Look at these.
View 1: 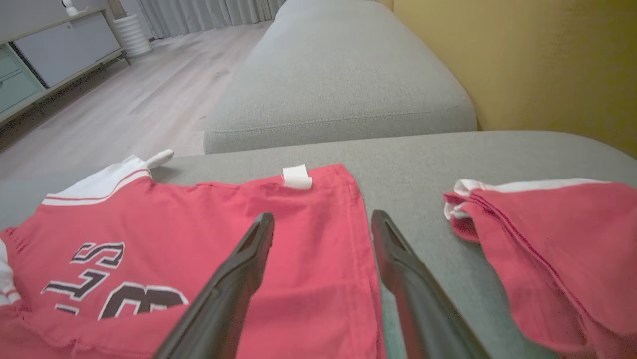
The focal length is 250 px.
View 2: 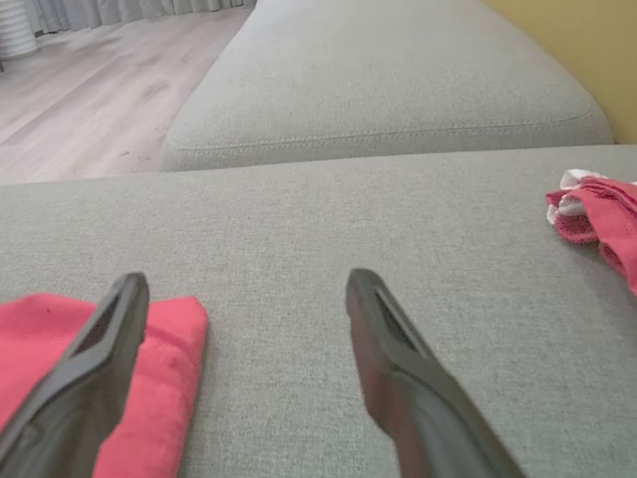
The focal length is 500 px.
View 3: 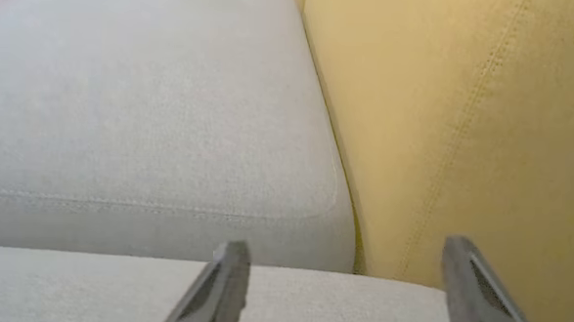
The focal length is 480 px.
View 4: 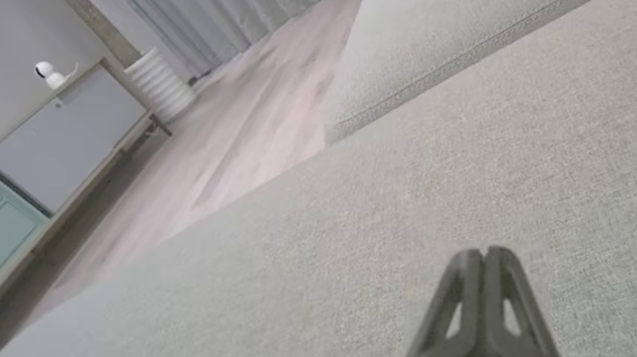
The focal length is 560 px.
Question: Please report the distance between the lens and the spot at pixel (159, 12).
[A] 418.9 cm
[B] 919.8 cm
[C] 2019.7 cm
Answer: A

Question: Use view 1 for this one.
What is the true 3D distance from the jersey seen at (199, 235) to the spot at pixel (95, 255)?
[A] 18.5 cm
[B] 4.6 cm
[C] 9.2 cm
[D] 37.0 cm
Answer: C

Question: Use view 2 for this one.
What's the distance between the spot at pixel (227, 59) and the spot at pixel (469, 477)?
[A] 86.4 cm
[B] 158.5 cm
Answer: A

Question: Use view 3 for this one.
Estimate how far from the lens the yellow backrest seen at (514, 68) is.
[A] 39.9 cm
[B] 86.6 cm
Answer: A

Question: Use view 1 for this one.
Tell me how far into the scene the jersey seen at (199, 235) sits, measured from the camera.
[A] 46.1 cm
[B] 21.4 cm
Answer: B

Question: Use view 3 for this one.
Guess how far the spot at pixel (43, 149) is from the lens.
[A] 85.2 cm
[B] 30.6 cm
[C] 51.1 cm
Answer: C

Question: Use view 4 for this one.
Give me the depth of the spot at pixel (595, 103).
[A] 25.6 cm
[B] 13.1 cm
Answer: A

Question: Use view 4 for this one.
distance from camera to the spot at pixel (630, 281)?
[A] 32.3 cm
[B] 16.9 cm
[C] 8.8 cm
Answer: B

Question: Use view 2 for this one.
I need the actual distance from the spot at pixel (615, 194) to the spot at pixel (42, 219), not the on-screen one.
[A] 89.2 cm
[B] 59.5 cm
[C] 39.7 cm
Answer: C

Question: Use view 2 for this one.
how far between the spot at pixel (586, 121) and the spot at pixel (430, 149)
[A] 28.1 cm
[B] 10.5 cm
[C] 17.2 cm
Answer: C

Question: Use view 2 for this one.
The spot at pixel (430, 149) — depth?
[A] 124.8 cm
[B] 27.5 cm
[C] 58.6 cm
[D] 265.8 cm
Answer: C

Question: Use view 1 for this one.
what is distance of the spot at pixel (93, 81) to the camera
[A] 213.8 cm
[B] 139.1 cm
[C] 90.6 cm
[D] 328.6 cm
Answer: A

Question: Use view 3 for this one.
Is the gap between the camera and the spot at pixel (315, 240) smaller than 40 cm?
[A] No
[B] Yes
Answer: A

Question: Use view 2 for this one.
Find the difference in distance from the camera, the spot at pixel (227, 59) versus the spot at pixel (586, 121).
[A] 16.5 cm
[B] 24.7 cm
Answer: B

